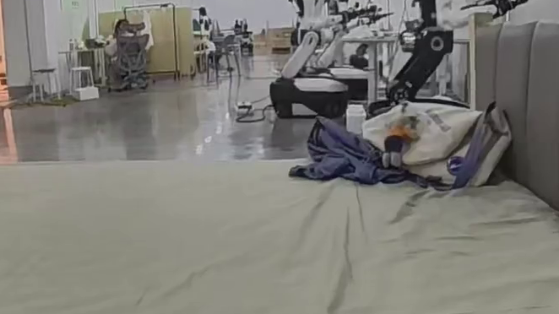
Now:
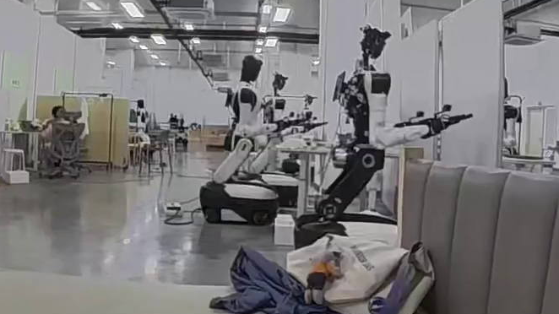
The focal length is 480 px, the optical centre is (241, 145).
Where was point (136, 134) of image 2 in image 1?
[201, 42]
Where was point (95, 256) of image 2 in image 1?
[171, 155]
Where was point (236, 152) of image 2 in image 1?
[303, 46]
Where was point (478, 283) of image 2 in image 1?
[555, 137]
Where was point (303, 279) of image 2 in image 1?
[380, 144]
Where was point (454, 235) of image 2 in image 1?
[529, 92]
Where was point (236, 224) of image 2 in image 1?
[307, 118]
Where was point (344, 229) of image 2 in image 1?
[417, 103]
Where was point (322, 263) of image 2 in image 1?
[399, 127]
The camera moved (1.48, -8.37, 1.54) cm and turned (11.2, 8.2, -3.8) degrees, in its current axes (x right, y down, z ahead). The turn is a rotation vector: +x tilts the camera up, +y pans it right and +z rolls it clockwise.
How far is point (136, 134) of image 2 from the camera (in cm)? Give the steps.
Same point in image 1: (201, 42)
Lens distortion: small
With the camera's turn undone = (201, 42) rotated by (-11.2, -8.2, 3.8) degrees = (136, 132)
Parallax in y = 132 - 134 = -2 px, too small to triangulate
Depth by eye ≈ 730.0 cm
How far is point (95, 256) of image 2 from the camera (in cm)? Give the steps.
Same point in image 1: (171, 155)
Lens distortion: too large to triangulate
Depth by eye ≈ 325.1 cm
